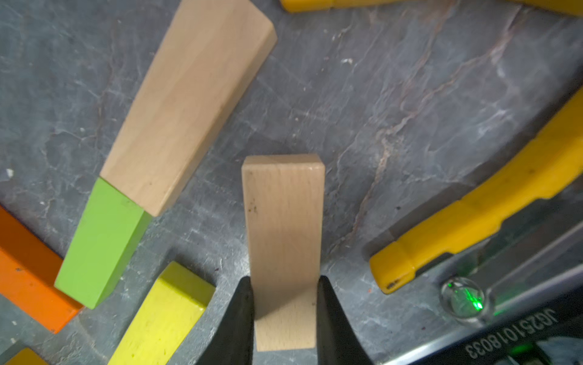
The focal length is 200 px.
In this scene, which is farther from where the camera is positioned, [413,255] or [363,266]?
[363,266]

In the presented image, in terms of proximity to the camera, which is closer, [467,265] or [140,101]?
[140,101]

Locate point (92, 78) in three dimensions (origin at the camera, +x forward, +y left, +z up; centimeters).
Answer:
(9.5, 9.0, 4.2)

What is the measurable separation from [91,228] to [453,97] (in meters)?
0.176

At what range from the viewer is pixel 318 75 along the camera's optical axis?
8.6cm

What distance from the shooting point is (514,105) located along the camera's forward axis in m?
0.082

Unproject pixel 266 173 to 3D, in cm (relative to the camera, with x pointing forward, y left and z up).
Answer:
(7.3, 0.7, 0.1)

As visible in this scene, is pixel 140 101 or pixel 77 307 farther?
pixel 77 307

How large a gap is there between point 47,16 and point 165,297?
0.437ft

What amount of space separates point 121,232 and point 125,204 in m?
0.016

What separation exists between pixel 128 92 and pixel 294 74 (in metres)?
0.078

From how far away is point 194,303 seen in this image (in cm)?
10.7

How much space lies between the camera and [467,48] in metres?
0.079

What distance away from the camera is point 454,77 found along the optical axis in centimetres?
8.2

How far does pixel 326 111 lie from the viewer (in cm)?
8.9

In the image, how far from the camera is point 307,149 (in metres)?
0.095

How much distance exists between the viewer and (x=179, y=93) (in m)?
0.079

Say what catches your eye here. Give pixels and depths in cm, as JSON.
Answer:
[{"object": "pliers", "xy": [473, 202], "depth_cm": 8.4}, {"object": "tan block", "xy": [284, 237], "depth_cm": 8.0}, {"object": "yellow block", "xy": [164, 315], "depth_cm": 11.1}, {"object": "light green block", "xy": [100, 243], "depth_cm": 10.4}]
